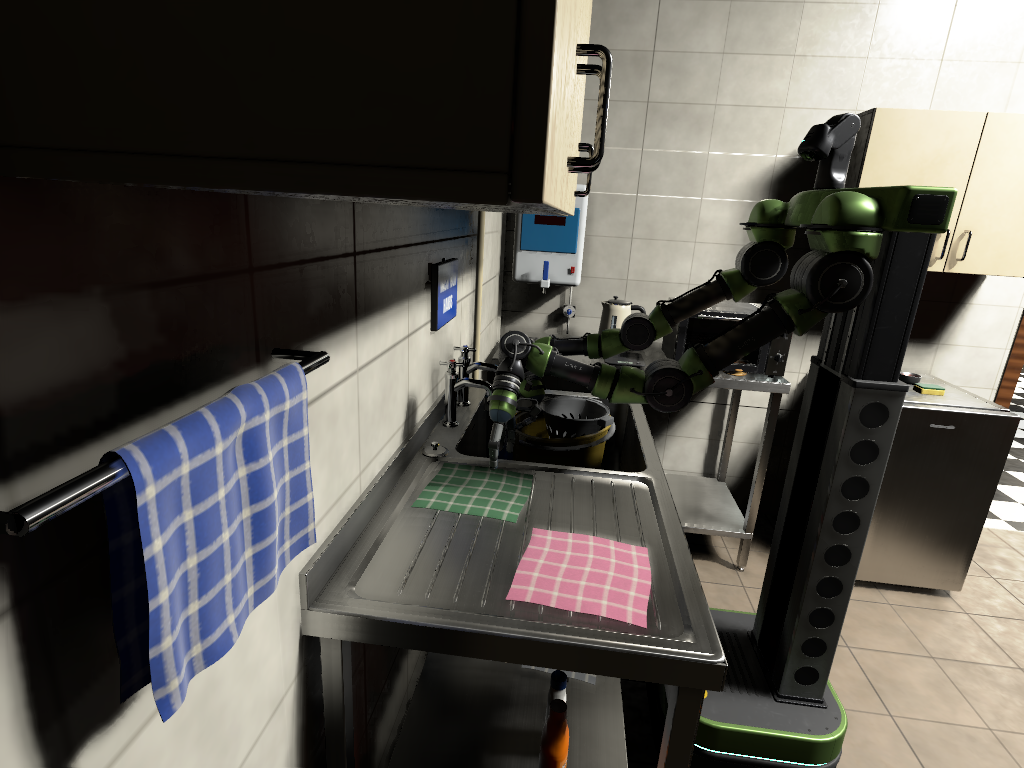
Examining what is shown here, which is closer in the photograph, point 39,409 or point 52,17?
point 52,17

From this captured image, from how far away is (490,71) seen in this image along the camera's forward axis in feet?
0.901

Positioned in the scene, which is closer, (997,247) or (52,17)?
(52,17)

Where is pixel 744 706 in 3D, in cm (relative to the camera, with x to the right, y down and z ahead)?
(62.1, 86.1, 148.5)

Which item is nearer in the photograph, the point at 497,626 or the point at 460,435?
the point at 497,626

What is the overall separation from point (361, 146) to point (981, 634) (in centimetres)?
292.8

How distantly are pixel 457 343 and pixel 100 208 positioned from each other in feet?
4.591

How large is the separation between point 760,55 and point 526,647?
2.648m

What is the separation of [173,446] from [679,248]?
2.607 m

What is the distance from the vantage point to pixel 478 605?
863mm

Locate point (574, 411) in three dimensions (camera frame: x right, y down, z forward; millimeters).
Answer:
(208, 91, 1847)

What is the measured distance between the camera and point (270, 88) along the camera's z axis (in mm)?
289

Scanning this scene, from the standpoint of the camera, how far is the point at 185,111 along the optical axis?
0.975 feet

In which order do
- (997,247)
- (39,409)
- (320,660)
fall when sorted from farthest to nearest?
(997,247)
(320,660)
(39,409)

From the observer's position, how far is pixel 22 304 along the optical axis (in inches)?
14.43

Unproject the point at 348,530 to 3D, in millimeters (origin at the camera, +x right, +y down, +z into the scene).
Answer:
(-282, 252, 957)

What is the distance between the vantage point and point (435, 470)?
130.1cm

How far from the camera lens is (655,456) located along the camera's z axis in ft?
4.702

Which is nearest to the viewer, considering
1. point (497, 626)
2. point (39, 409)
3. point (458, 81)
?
point (458, 81)

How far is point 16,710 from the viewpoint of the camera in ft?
1.273

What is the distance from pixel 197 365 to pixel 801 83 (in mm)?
2776

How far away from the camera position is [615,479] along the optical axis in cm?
131.1

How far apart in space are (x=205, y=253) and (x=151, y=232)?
7.1 centimetres
